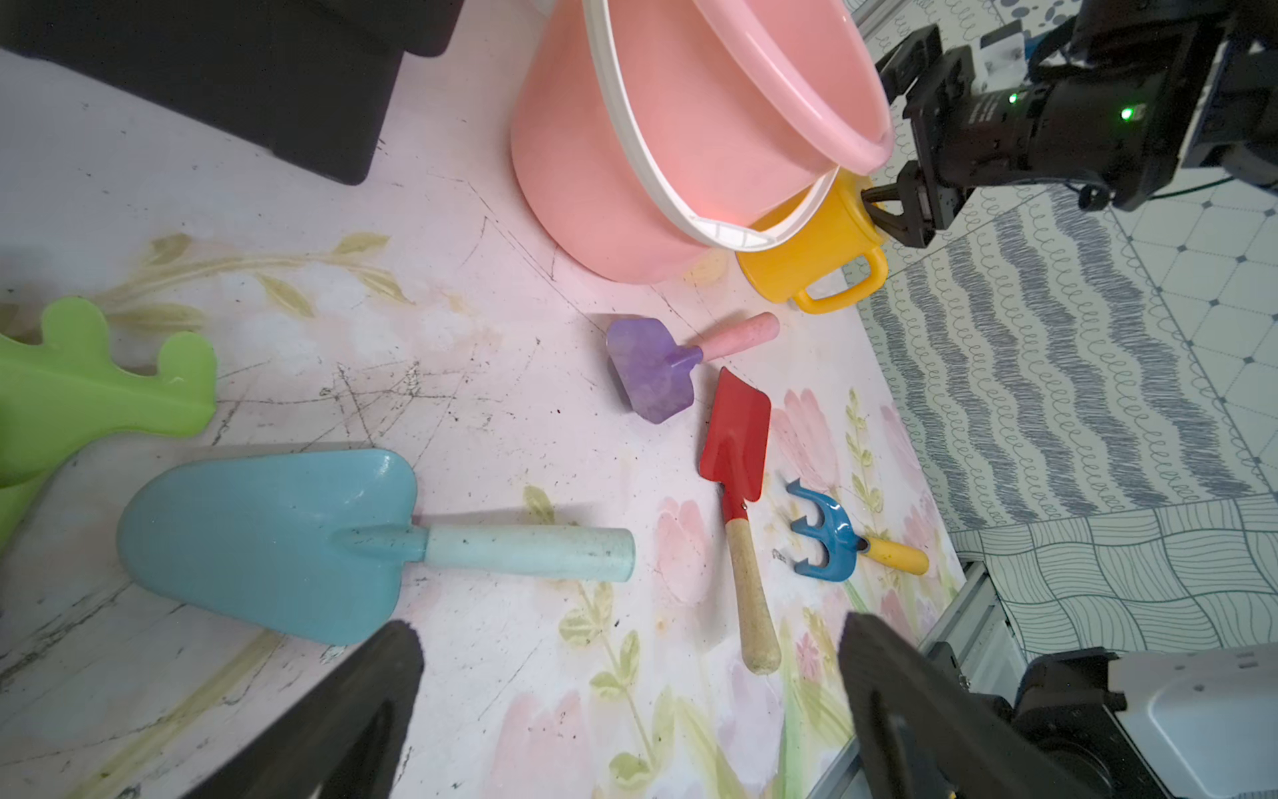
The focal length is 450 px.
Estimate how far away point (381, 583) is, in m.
0.189
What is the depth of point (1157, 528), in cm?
48.9
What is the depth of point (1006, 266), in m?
0.569
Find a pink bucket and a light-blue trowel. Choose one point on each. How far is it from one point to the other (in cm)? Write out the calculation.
Pink bucket: pixel (743, 98), depth ~ 20.4 cm
Light-blue trowel: pixel (281, 542), depth ~ 17.3 cm
Difference in the image plane ~ 25.9 cm
Depth difference = 20.4 - 17.3 = 3.1 cm
Total distance = sqrt(difference in the image plane**2 + depth difference**2) = sqrt(25.9**2 + 3.1**2) = 26.1 cm
